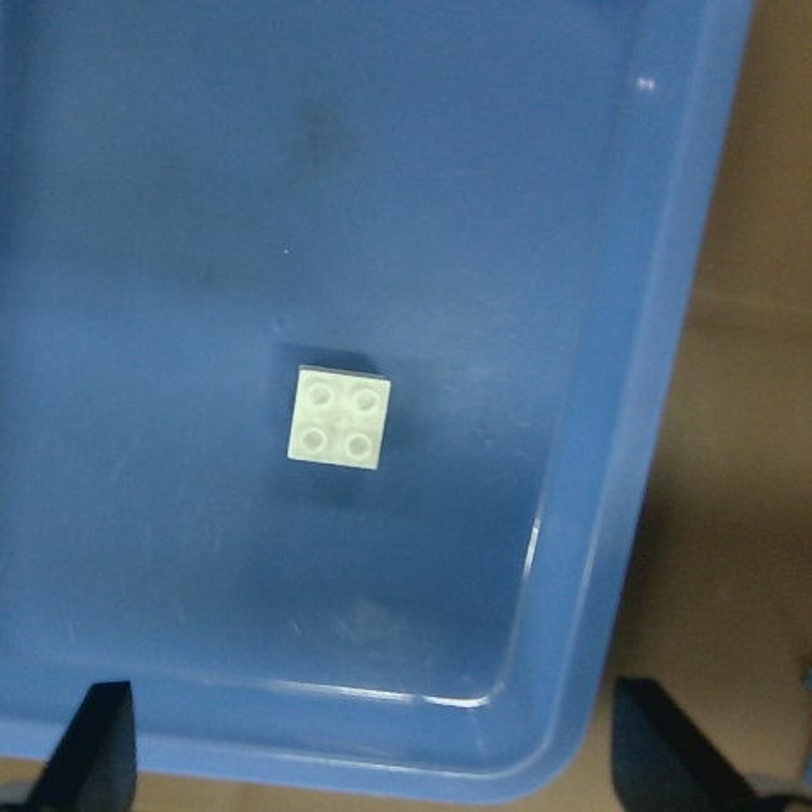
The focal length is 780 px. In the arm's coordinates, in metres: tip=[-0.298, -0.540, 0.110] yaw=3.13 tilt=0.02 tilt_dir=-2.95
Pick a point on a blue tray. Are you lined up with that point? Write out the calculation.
Blue tray: pixel (151, 207)
Where the gripper would land: (343, 518)
Gap right in the picture: about -0.067 m
Gap up in the picture: about 0.117 m
Picture right, in the arm's axes = (cos(yaw), sin(yaw)) = (cos(3.13), sin(3.13)) = (-1.000, 0.012)
Picture up, in the arm's axes = (-sin(yaw), cos(yaw)) = (-0.012, -1.000)
Move = gap right * picture right + gap up * picture up = -0.067 * (-1.000, 0.012) + 0.117 * (-0.012, -1.000) = (0.066, -0.118) m
New position = tip + move = (-0.298, -0.540) + (0.066, -0.118) = (-0.232, -0.658) m
Length of the move = sqrt(0.066^2 + (-0.118)^2) = 0.135 m
Lined up (within 0.02 m)? 0.135 >= 0.02, so no
